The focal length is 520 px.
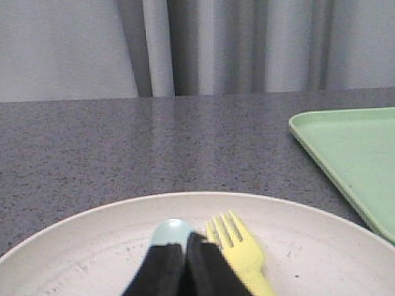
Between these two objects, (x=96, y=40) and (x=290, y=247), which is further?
(x=96, y=40)

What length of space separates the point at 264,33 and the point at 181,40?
101mm

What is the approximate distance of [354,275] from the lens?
26.2cm

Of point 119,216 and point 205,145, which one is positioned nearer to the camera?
point 119,216

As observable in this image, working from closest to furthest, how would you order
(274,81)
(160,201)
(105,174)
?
(160,201) < (105,174) < (274,81)

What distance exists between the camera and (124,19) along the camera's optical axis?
24.49 inches

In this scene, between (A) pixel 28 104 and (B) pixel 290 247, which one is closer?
(B) pixel 290 247

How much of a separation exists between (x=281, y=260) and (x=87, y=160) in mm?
218

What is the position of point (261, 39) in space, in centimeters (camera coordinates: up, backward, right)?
(13.3, -65.1, 7.8)

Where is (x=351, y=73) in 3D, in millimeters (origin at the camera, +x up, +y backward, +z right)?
(93, -671, 193)

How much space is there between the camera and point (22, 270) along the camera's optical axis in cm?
25.5

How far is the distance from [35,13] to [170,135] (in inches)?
9.18

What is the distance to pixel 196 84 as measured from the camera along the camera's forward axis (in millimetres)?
661

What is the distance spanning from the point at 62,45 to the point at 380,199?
0.41 m

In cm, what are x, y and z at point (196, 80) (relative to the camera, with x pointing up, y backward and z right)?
(8.5, -66.0, -0.1)

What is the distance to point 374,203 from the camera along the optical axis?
355 mm

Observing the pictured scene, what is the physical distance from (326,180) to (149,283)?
0.32 metres

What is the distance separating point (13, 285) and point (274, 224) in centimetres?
14.3

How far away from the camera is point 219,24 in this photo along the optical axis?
0.62m

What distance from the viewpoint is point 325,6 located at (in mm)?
648

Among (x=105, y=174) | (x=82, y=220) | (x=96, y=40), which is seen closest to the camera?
(x=82, y=220)

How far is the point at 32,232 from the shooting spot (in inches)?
13.00

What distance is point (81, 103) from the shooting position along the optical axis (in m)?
0.62
